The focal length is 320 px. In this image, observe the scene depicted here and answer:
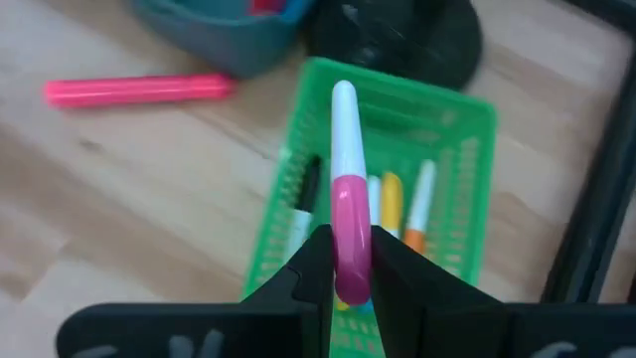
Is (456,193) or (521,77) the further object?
(521,77)

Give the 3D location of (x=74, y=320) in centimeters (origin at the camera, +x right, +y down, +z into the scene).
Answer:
(-2.8, 1.6, 3.6)

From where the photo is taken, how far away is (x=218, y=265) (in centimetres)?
20.7

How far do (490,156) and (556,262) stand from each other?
4.23 inches

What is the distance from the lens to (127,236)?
0.683 ft

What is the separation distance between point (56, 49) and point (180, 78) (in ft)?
0.34

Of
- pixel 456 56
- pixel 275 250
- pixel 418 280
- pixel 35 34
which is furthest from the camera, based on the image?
pixel 35 34

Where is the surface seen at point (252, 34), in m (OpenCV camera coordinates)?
(-0.036, -0.080, 0.174)

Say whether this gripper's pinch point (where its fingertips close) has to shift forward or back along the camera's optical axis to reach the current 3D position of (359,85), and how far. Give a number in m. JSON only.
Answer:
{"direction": "forward", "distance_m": 0.080}

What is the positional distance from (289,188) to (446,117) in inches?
4.15

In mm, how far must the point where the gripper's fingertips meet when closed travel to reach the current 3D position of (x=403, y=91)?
112

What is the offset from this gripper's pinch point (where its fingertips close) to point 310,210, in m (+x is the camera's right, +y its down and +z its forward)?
(-0.016, 0.000, 0.098)

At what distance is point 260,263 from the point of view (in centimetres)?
16.0

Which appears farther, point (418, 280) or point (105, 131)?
point (105, 131)

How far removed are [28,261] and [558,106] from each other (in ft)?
1.26

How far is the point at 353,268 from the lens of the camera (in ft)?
0.29

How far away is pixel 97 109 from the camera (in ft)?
0.74

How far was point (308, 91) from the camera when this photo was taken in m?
0.18

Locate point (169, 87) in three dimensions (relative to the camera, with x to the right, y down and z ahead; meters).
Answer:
(-0.101, -0.064, 0.216)

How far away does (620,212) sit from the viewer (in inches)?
8.47

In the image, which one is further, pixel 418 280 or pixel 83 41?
pixel 83 41

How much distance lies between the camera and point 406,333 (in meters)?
0.07

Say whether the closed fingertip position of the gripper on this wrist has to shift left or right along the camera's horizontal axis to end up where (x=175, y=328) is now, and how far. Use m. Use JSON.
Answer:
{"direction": "left", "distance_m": 0.027}

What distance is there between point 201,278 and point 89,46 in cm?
18.8

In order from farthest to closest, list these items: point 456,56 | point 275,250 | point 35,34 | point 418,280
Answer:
1. point 35,34
2. point 456,56
3. point 275,250
4. point 418,280

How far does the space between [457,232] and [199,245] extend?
16.0 cm

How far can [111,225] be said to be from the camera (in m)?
0.21
